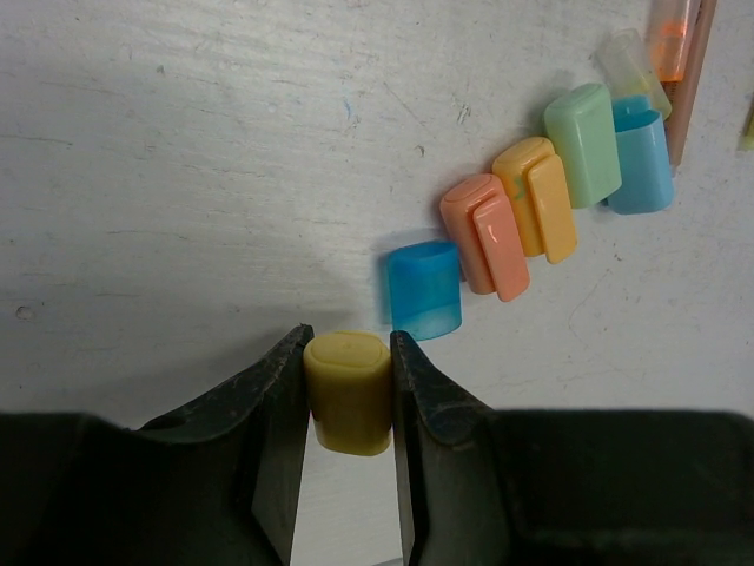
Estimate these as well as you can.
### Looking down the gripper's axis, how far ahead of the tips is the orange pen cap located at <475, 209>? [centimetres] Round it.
approximately 3 centimetres

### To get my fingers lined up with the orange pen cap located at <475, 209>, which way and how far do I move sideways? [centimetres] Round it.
right 4 centimetres

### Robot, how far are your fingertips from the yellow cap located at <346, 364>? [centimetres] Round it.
approximately 3 centimetres

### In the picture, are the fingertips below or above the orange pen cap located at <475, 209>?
below

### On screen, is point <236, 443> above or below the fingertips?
below

